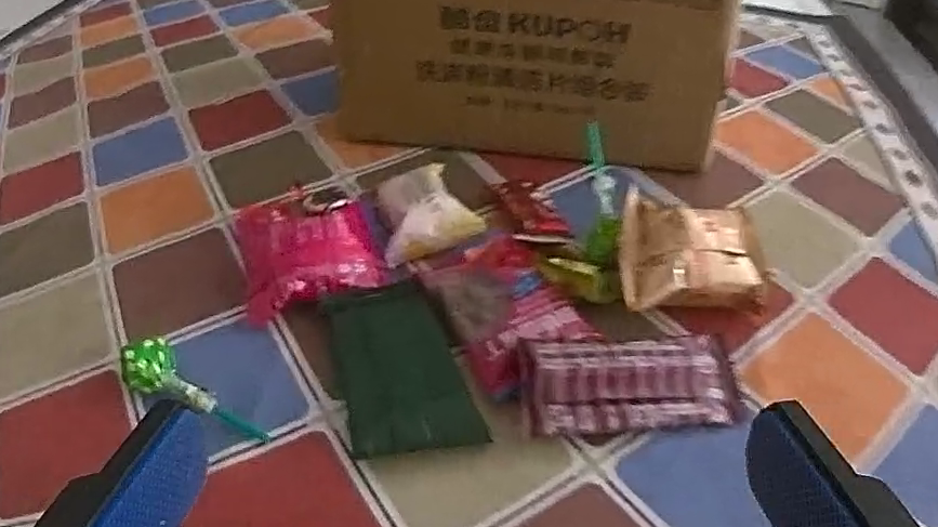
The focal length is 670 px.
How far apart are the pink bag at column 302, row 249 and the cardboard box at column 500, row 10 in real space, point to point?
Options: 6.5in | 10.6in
6.5in
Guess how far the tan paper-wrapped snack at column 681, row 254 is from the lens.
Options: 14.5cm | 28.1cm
28.1cm
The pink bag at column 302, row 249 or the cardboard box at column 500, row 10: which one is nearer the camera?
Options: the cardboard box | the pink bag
the pink bag
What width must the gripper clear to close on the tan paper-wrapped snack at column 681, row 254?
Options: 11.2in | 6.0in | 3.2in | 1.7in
1.7in
